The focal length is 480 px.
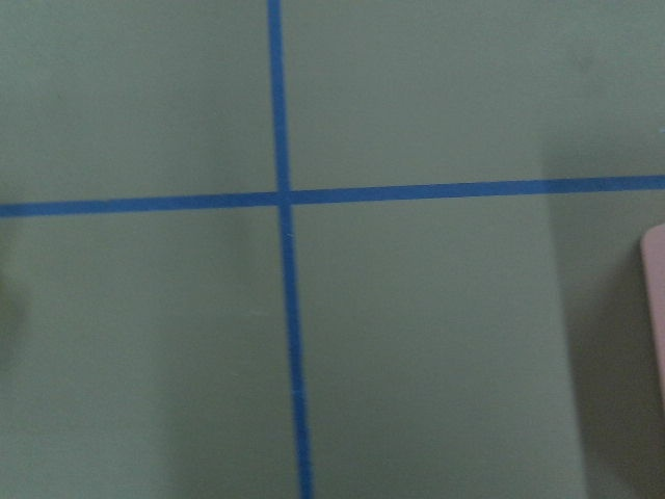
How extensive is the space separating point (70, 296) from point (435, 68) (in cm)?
32.5

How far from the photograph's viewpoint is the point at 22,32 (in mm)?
377

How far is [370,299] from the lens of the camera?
1.161 ft

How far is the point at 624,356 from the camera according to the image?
0.341m

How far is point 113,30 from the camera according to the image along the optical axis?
1.223ft

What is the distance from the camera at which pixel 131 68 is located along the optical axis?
37.1 cm

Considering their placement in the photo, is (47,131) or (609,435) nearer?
(609,435)

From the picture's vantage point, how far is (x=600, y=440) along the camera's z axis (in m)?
0.341

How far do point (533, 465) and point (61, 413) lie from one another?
13.84 inches

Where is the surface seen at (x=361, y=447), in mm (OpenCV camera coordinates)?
(21, 143, 351)

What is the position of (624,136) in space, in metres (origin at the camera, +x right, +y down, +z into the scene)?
(0.210, -0.083, 0.346)

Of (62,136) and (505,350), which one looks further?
(62,136)

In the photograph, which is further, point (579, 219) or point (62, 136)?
point (62, 136)

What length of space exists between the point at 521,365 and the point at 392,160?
175 mm

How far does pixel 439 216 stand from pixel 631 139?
148 millimetres

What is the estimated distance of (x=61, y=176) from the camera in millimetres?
373

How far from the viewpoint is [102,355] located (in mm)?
365

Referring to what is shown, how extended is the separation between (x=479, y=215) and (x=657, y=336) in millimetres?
149

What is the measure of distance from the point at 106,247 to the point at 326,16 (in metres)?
0.242

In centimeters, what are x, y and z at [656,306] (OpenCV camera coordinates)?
(22.7, 3.8, 33.7)

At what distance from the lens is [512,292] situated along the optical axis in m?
0.348
